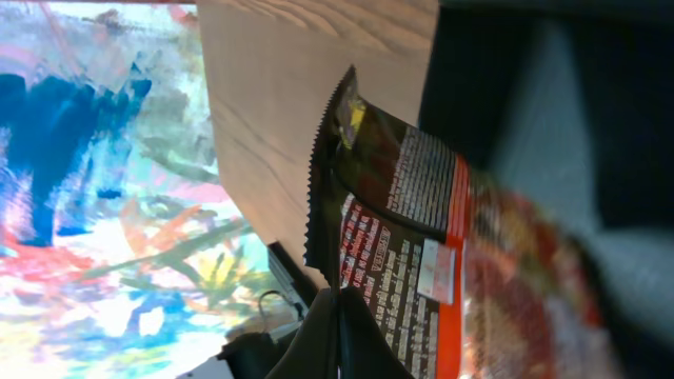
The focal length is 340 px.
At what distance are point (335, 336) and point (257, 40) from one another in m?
0.49

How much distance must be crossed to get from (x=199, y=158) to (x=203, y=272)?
54.2cm

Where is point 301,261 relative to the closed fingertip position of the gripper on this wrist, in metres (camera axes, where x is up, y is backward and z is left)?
(-0.088, -0.479, 0.054)

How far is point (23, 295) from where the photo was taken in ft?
3.54

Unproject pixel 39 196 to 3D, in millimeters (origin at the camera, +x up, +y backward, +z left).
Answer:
(-23, -953, 830)

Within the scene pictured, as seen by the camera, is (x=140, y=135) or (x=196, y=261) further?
(x=196, y=261)

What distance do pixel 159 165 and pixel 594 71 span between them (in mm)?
1162

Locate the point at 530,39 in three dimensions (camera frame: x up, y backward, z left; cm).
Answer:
(8.0, -18.3, -10.6)

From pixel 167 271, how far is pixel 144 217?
0.28 metres

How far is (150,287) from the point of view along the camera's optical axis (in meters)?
1.33

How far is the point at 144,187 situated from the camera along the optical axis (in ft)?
3.65

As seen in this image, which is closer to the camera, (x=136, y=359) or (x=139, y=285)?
(x=139, y=285)

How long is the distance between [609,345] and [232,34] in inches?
23.60

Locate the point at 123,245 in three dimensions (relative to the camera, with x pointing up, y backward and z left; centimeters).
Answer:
(-20.1, -117.8, 73.0)

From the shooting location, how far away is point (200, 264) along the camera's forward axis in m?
1.40

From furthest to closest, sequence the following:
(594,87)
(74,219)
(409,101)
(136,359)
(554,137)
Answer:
(136,359) → (74,219) → (409,101) → (554,137) → (594,87)

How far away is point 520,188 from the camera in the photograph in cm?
21.5

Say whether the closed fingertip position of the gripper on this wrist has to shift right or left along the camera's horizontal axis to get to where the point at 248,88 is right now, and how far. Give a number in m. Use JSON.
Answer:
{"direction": "left", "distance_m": 0.142}

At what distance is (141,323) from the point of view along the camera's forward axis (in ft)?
4.58

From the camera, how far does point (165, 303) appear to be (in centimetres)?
141.3

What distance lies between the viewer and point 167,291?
138.4 centimetres

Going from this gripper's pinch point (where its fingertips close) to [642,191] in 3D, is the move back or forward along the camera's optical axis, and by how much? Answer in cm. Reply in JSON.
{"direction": "forward", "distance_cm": 7.0}

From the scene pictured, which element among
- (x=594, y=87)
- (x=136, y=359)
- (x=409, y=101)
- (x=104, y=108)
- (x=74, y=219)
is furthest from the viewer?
(x=136, y=359)

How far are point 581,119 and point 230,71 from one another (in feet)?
1.88

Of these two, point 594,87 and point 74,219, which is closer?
point 594,87

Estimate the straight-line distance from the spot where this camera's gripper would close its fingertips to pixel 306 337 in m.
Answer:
0.03

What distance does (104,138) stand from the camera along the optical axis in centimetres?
97.1
